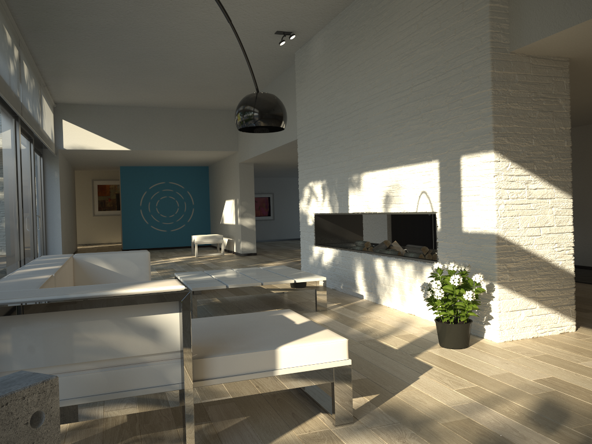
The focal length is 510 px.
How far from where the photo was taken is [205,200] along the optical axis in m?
13.9

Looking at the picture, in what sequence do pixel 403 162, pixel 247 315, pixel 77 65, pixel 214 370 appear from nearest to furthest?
pixel 214 370 → pixel 247 315 → pixel 403 162 → pixel 77 65

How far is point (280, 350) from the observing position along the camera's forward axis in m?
2.11

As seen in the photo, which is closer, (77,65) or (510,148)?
(510,148)

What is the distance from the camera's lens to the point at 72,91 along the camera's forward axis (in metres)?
8.63

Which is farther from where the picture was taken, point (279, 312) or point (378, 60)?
point (378, 60)

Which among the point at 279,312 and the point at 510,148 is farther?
the point at 510,148

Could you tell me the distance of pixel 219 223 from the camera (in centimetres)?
1275

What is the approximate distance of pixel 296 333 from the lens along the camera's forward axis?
2.33 meters

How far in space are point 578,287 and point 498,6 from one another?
3482 millimetres

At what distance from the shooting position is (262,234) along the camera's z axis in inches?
614

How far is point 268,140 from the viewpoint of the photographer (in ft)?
28.5

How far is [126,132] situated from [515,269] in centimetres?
829

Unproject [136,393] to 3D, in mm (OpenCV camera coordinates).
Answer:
(-594, 664, 1906)

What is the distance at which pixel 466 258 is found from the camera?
12.2 ft

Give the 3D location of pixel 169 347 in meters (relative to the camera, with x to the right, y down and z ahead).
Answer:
(-0.48, 0.50, 1.95)

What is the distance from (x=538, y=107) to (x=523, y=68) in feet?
0.96

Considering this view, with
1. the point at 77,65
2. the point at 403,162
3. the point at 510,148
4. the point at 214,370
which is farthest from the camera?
the point at 77,65

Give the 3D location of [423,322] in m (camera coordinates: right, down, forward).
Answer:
(1.02, 0.86, 4.09)

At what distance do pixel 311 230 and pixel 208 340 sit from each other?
432 cm

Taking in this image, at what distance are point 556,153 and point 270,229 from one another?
12.4 metres

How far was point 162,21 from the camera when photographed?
563cm

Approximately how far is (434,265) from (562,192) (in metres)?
1.10
